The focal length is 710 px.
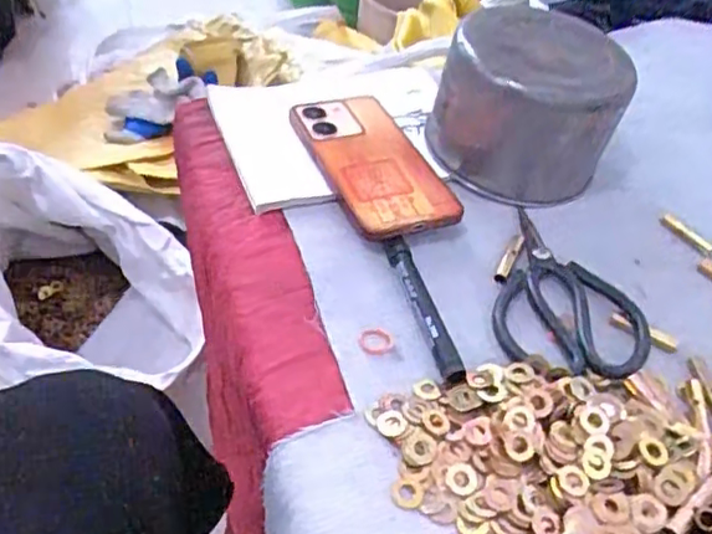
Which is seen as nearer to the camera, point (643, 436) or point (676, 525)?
point (676, 525)

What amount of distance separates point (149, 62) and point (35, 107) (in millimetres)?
181

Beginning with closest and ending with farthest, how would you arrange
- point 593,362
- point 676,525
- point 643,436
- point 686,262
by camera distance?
1. point 676,525
2. point 643,436
3. point 593,362
4. point 686,262

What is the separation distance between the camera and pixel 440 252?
0.476 metres

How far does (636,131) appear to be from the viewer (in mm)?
601

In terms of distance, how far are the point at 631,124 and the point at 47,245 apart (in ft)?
2.157

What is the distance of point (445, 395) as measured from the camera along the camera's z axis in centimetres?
40.6

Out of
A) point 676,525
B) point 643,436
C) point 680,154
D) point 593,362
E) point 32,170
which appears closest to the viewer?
point 676,525

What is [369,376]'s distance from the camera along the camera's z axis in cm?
41.2

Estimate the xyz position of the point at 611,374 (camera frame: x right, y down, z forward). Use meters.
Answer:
(0.151, 0.064, 0.423)

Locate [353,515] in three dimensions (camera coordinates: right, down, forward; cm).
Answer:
(-0.1, 12.5, 35.8)

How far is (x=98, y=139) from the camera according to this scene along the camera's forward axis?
35.95 inches

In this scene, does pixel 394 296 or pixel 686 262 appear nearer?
pixel 394 296

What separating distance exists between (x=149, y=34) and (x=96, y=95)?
21.3 cm

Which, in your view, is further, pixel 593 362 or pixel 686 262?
pixel 686 262

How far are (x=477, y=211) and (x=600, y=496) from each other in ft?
0.719

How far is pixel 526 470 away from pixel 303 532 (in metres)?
0.119

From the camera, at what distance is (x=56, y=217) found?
734 mm

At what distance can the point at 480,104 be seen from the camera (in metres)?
0.497

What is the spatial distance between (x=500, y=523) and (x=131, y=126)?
73.7 cm

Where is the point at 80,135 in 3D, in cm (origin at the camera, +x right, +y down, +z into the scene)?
(-36.1, -17.1, 93.3)

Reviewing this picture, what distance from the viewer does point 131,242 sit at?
719 millimetres

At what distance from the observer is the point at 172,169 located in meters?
0.887
